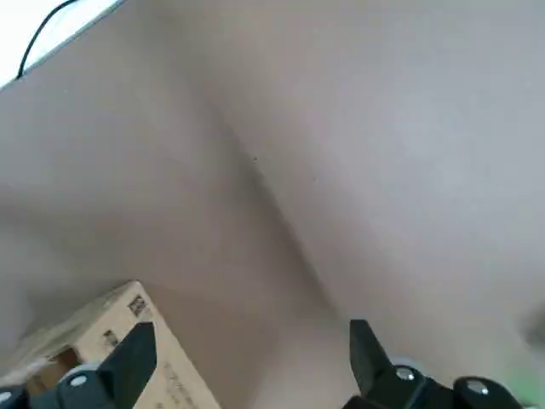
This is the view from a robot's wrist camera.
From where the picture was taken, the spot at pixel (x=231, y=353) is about 0.58 m away.
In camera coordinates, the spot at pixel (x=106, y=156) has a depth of 0.52 m.
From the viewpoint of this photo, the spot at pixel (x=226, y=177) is 0.53 m away.
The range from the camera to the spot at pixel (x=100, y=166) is 0.52 m.
